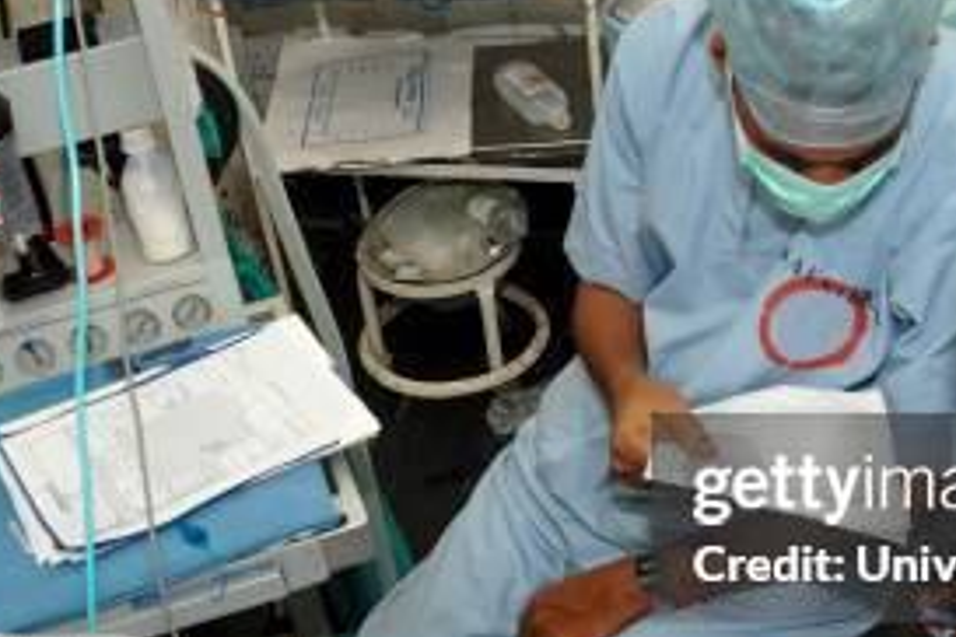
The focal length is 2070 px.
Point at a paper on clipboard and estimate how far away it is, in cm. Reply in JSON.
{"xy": [176, 439], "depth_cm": 175.3}
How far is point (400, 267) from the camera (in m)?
2.599
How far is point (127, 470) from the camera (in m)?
1.731
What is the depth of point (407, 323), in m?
2.903
